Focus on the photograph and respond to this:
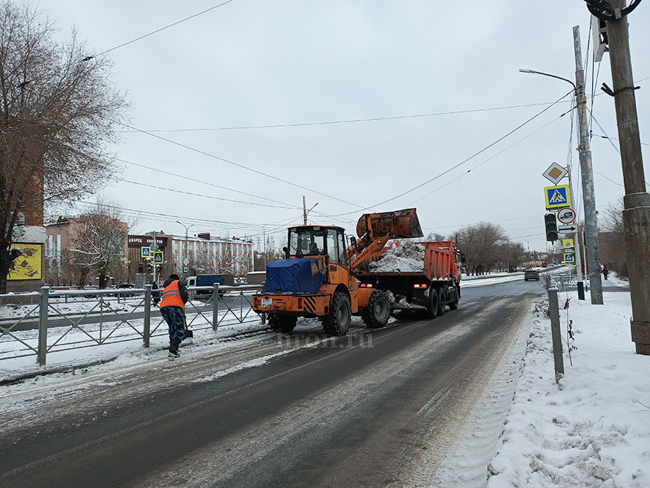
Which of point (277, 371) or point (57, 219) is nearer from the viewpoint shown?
point (277, 371)

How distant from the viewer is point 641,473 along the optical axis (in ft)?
9.09

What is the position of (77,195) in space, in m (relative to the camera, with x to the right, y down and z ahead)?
(-10.54, -2.06, 17.34)

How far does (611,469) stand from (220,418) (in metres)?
3.81

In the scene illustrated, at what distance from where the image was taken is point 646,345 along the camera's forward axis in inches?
213

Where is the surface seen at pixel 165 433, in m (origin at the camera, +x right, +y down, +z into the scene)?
(-1.72, 2.04, 4.39)

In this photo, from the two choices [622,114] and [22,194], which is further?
[22,194]

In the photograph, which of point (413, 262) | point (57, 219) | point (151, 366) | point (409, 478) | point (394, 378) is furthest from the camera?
point (57, 219)

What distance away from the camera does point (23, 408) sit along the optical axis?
531 centimetres

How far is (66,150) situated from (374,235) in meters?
12.7

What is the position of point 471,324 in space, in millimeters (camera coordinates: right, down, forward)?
(4548, 2515, 12656)

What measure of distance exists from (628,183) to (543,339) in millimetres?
3510

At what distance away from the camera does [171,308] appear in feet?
28.9

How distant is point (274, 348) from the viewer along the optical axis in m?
9.18

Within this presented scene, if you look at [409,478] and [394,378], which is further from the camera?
[394,378]

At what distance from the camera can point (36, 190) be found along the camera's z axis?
1703cm

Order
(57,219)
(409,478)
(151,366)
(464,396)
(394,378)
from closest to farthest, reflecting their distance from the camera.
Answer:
(409,478) → (464,396) → (394,378) → (151,366) → (57,219)

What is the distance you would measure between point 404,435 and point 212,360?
4872 millimetres

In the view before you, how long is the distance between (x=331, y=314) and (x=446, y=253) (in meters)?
7.87

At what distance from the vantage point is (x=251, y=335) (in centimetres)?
1148

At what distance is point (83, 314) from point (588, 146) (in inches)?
654

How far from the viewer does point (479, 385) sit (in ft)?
19.6

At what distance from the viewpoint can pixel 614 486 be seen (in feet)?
8.96
